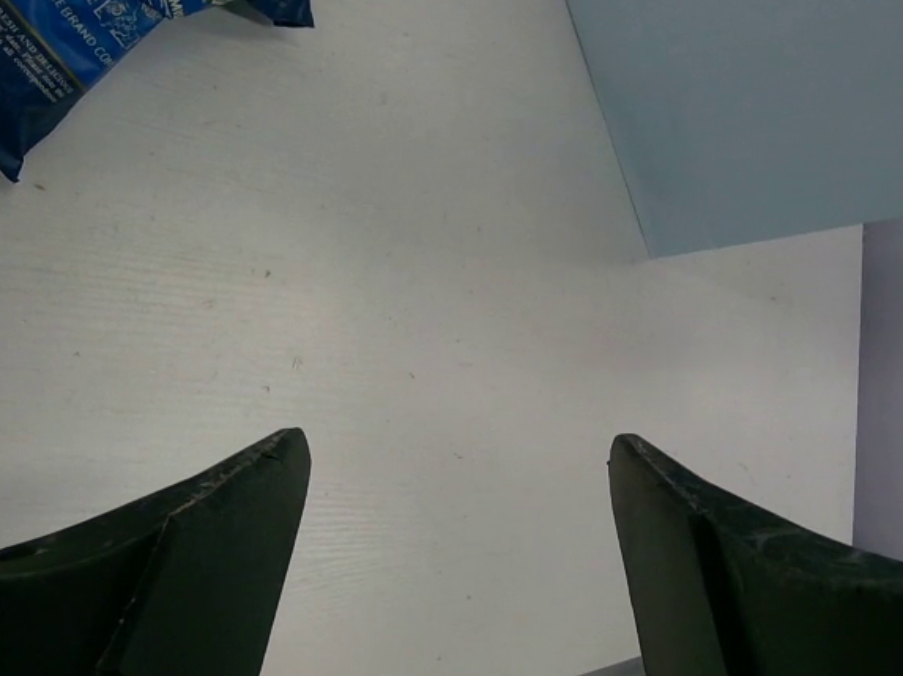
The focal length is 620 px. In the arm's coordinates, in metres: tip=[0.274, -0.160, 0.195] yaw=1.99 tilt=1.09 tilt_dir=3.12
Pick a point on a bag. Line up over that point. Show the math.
Bag: pixel (54, 43)
Going straight down, the gripper lands at: (229, 424)
Gap right in the image ≈ -0.076 m
Gap up in the image ≈ 0.134 m
Image right, in the arm's axes = (cos(yaw), sin(yaw)) = (cos(1.99), sin(1.99)) = (-0.407, 0.913)
Image up, in the arm's axes = (-sin(yaw), cos(yaw)) = (-0.913, -0.407)
Move = gap right * image right + gap up * image up = -0.076 * (-0.407, 0.913) + 0.134 * (-0.913, -0.407) = (-0.091, -0.124) m
New position = tip + move = (0.274, -0.160) + (-0.091, -0.124) = (0.183, -0.284) m
Length of the move = sqrt((-0.091)^2 + (-0.124)^2) = 0.154 m
Lined up before moving (within 0.02 m)? 0.154 >= 0.02, so no
